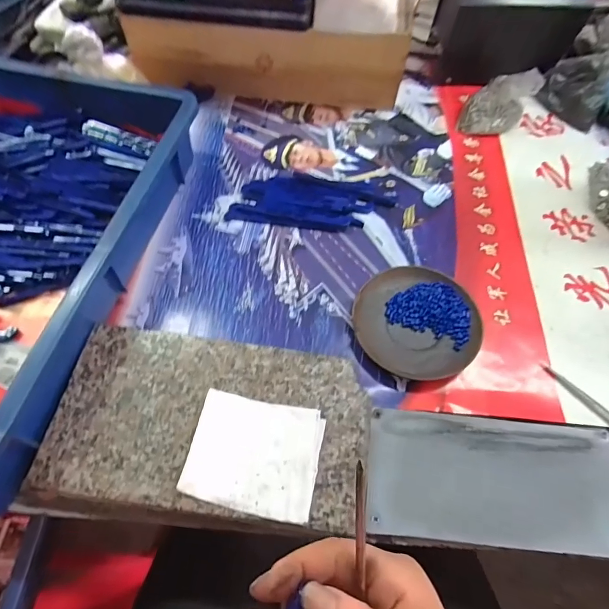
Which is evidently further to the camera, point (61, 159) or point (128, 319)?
point (61, 159)

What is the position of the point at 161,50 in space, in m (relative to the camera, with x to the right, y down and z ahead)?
(-0.173, -0.307, 0.500)

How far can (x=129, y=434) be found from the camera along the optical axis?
31.8 cm

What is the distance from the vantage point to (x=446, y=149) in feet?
1.691

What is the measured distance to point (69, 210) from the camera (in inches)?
16.51

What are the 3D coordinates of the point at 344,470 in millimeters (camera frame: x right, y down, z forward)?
(30, 123, 308)

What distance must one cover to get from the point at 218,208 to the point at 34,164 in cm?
20.0

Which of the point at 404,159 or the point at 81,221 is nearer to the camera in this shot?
the point at 81,221

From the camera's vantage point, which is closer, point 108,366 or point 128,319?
point 108,366

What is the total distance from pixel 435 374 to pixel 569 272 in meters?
0.197

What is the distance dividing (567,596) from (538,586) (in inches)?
2.02

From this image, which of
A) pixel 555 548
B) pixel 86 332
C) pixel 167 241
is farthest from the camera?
pixel 167 241

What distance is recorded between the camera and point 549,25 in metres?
0.509

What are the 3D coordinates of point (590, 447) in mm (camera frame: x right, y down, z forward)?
(231, 115, 333)

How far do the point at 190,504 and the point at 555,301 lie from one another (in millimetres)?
380

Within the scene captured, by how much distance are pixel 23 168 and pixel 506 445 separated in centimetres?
54.2

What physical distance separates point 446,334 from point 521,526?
159mm

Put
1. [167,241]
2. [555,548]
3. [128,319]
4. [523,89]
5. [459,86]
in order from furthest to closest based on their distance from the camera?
[459,86]
[523,89]
[167,241]
[128,319]
[555,548]

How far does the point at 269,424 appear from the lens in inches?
12.57

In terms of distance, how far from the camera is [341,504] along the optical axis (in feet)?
0.972

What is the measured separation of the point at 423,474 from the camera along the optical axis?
0.321m

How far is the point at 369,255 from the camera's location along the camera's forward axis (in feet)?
1.430

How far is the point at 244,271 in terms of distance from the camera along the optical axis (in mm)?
422
